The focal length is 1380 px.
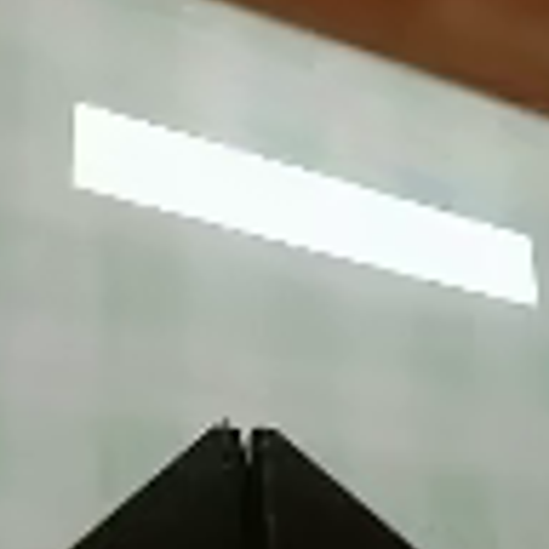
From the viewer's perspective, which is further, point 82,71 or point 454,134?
point 454,134

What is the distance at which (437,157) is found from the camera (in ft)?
2.294

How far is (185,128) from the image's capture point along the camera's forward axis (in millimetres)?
617

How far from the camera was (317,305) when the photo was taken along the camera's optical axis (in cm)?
61.2

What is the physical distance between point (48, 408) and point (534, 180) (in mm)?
326

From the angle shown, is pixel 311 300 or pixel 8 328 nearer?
pixel 8 328

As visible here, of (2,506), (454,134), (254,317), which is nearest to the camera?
(2,506)

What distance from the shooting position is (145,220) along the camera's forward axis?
58.3cm

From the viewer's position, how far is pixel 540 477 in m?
0.637

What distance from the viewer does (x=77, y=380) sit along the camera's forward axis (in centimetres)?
53.1

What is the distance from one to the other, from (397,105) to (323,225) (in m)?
0.098

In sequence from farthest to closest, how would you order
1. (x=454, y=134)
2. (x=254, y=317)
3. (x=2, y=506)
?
(x=454, y=134) → (x=254, y=317) → (x=2, y=506)

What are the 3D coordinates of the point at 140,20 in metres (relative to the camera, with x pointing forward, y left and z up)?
(0.633, 0.062, 0.118)

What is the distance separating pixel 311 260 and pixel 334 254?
1.4 cm

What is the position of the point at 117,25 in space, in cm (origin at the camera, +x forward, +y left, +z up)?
(62.3, 7.1, 11.3)

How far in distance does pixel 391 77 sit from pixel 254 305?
17.5 centimetres

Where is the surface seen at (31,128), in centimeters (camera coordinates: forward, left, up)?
(57.2, 10.1, 6.1)

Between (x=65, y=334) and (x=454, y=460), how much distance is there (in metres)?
0.189

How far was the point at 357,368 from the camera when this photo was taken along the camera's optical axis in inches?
23.96

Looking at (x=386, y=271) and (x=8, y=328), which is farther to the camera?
(x=386, y=271)

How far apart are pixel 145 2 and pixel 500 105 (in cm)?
21.4

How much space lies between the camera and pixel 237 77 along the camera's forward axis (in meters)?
0.649

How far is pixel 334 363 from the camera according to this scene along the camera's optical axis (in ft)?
1.977
